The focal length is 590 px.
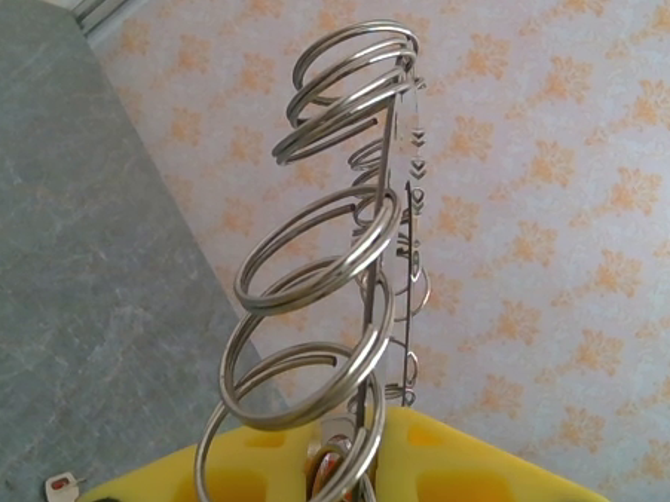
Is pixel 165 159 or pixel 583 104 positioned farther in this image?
pixel 165 159

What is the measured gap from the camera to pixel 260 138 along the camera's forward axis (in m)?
0.747

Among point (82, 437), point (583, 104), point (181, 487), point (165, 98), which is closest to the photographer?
point (181, 487)

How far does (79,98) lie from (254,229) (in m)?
0.261

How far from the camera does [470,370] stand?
714 mm

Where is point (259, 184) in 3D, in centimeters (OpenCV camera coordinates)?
(-9.8, -8.7, 75.6)

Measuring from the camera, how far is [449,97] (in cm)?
67.2

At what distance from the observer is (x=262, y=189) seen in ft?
2.480

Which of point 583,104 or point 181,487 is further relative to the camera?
point 583,104

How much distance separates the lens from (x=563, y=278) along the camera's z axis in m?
0.667

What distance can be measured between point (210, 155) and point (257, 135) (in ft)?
0.241

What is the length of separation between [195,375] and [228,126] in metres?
0.329

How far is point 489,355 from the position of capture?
705 mm

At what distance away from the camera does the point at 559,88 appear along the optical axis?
635 millimetres

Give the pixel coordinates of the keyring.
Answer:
(372, 253)

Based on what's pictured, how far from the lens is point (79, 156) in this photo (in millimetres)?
607

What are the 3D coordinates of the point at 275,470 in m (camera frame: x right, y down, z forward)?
(-0.007, 0.027, 0.073)

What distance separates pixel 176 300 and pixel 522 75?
0.456 meters
